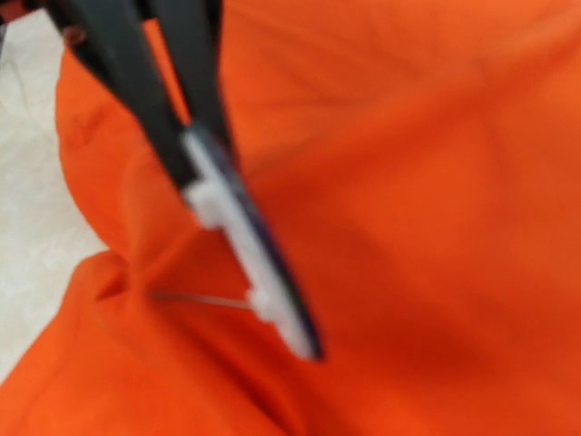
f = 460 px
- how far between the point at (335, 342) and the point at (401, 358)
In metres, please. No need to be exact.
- Somewhere around 0.02 m.
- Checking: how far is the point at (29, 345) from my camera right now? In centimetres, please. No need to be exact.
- Its depth is about 18 cm.
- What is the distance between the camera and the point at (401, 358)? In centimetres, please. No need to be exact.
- It's roughly 13 cm from the lens.
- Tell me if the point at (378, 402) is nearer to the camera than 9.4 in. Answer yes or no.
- Yes
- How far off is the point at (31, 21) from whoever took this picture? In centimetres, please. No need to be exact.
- 52 cm from the camera.
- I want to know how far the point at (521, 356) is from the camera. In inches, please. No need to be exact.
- The point at (521, 356) sits about 5 in away.
